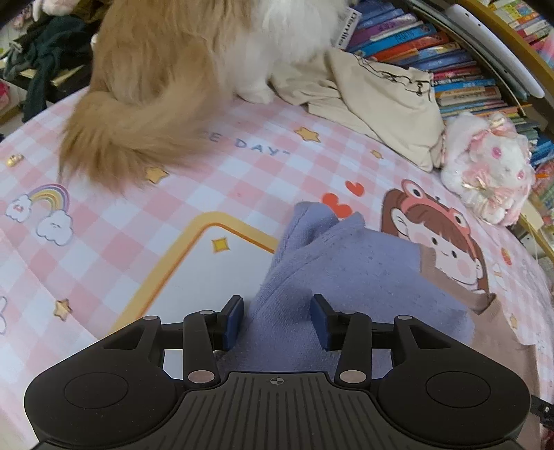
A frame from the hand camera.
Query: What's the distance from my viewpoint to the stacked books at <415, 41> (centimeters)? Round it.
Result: Roughly 33 centimeters
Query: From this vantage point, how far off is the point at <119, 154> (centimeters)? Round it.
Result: Roughly 20 centimeters
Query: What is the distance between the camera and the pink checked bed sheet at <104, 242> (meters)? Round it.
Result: Roughly 0.17 meters
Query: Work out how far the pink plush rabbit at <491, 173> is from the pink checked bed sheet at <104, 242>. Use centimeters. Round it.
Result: Roughly 51 centimeters
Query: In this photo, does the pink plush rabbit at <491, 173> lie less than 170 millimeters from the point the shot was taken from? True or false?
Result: False
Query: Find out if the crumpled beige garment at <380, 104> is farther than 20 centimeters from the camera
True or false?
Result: True
